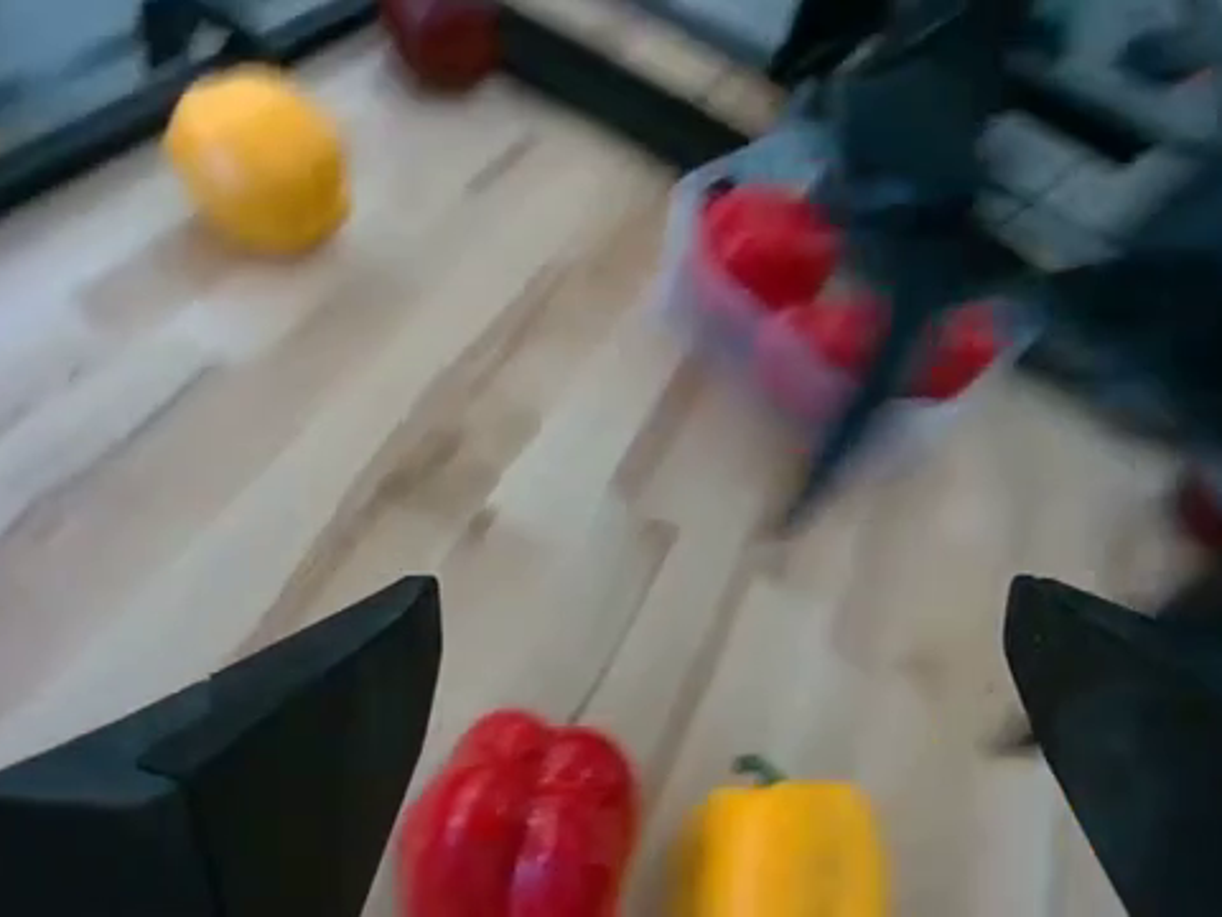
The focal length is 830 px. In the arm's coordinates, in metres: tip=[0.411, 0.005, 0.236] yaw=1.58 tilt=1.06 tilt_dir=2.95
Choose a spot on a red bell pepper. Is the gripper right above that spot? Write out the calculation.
Red bell pepper: pixel (520, 824)
Going straight down, the gripper lands at: (492, 885)
Offset right in the image ≈ 0.005 m
Offset up in the image ≈ 0.017 m
Image right, in the arm's axes = (cos(yaw), sin(yaw)) = (cos(1.58), sin(1.58)) = (-0.009, 1.000)
Image up, in the arm's axes = (-sin(yaw), cos(yaw)) = (-1.000, -0.009)
Move = offset right × image right + offset up × image up = 0.005 × (-0.009, 1.000) + 0.017 × (-1.000, -0.009) = (-0.017, 0.005) m
New position = tip + move = (0.411, 0.005) + (-0.017, 0.005) = (0.394, 0.010) m
Length of the move = √((-0.017)² + 0.005²) = 0.018 m
Lined up (within 0.02 m)? 0.018 < 0.02, so yes
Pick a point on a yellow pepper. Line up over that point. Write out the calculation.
Yellow pepper: pixel (780, 857)
Going straight down, the gripper lands at: (492, 885)
Offset right in the image ≈ 0.092 m
Offset up in the image ≈ 0.014 m
Image right, in the arm's axes = (cos(yaw), sin(yaw)) = (cos(1.58), sin(1.58)) = (-0.009, 1.000)
Image up, in the arm's axes = (-sin(yaw), cos(yaw)) = (-1.000, -0.009)
Move = offset right × image right + offset up × image up = 0.092 × (-0.009, 1.000) + 0.014 × (-1.000, -0.009) = (-0.015, 0.092) m
New position = tip + move = (0.411, 0.005) + (-0.015, 0.092) = (0.396, 0.097) m
Length of the move = √((-0.015)² + 0.092²) = 0.093 m
Lined up before moving (within 0.02 m)? 0.093 ≥ 0.02, so no
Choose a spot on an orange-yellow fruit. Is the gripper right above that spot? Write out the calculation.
Orange-yellow fruit: pixel (253, 143)
Going straight down, the gripper lands at: (492, 885)
Offset right in the image ≈ -0.155 m
Offset up in the image ≈ 0.315 m
Image right, in the arm's axes = (cos(yaw), sin(yaw)) = (cos(1.58), sin(1.58)) = (-0.009, 1.000)
Image up, in the arm's axes = (-sin(yaw), cos(yaw)) = (-1.000, -0.009)
Move = offset right × image right + offset up × image up = -0.155 × (-0.009, 1.000) + 0.315 × (-1.000, -0.009) = (-0.314, -0.158) m
New position = tip + move = (0.411, 0.005) + (-0.314, -0.158) = (0.097, -0.153) m
Length of the move = √((-0.314)² + (-0.158)²) = 0.352 m
Lined up (within 0.02 m)? 0.352 ≥ 0.02, so no
